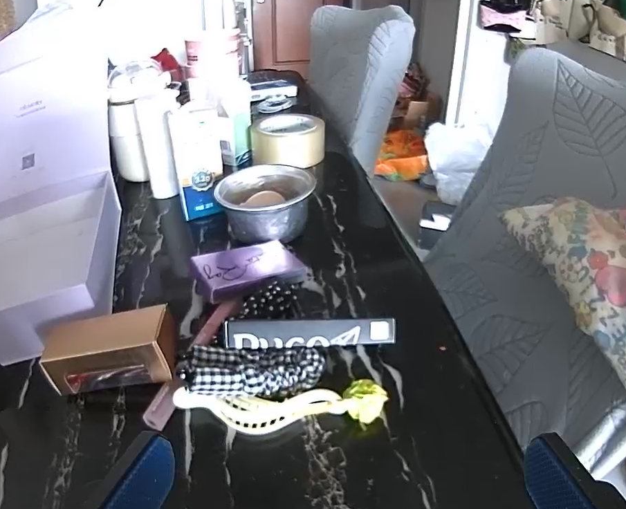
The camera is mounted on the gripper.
> How far is pixel (341, 1) from where the picture was taken?
3.504 m
> Find the depth of pixel (102, 390).
0.287 m
> Compare the depth of pixel (140, 93) and pixel (144, 8); which is closer to the camera?
Pixel (140, 93)
> Please compute the straight-line distance between pixel (341, 1) and pixel (102, 390).
4.088 m
> Hey, which is nearer the camera, pixel (460, 117) or pixel (462, 285)?
Pixel (462, 285)
